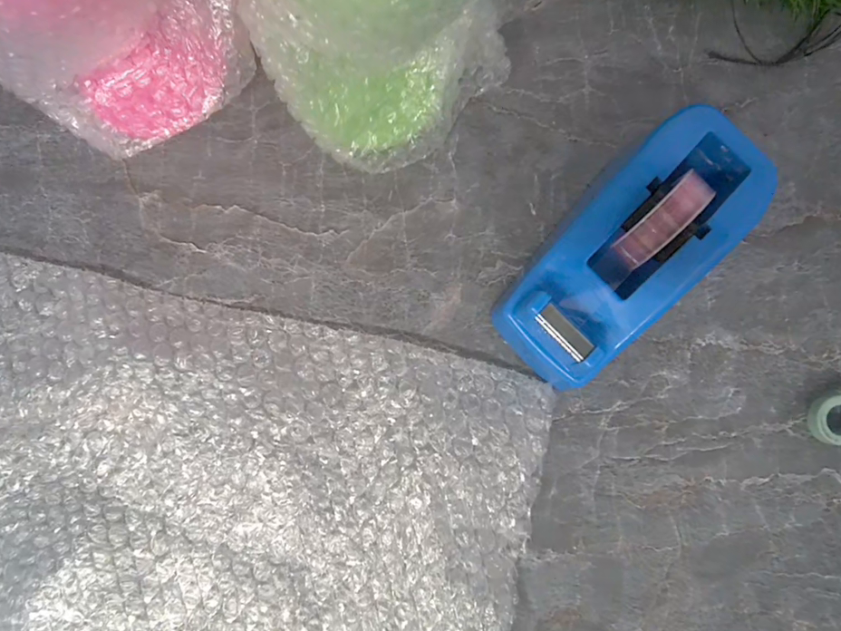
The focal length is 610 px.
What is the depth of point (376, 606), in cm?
29.0
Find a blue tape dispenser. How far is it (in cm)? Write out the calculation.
Pixel: (677, 198)
Opposite edges: (585, 196), (682, 296)
Size in the image = sqrt((682 - 585)^2 + (296 - 196)^2) = 139 px
Physical size: about 5.6 cm
Depth = focal length * physical size / size in the image = 610 * 5.6 / 139 = 24.6 cm
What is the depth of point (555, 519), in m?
0.289
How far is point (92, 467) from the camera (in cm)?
29.9
